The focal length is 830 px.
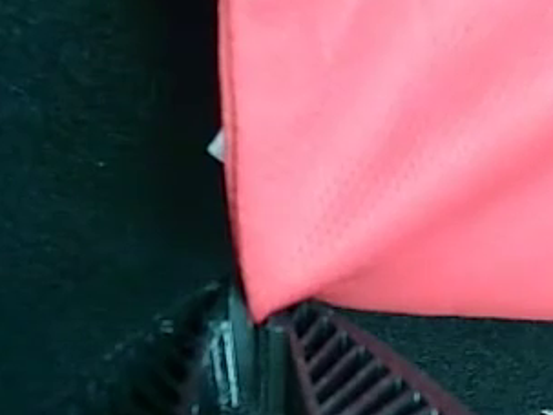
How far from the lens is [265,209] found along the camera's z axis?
0.134 metres

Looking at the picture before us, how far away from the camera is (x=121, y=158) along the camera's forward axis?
171mm

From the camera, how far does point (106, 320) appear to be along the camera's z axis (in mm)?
201

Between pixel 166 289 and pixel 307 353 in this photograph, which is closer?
pixel 307 353

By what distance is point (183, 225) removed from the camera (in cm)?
18.4

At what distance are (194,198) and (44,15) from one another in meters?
0.049

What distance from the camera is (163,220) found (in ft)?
0.598

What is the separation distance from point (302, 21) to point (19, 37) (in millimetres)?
56

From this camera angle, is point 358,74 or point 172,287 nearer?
point 358,74

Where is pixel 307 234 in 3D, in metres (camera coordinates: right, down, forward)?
(0.005, 0.005, 0.137)

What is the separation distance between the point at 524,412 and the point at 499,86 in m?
0.131

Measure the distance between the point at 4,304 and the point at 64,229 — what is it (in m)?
0.027

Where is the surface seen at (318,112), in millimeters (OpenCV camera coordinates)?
(7, -15, 133)

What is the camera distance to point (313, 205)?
136 mm

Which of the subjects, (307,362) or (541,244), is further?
(541,244)

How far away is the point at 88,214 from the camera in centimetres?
18.0

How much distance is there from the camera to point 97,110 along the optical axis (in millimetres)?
164

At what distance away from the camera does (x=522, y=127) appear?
0.148 metres

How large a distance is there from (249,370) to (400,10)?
6.3 cm

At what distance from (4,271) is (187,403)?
0.321 feet

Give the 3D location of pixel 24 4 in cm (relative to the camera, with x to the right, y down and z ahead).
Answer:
(-4.4, -3.6, 14.9)
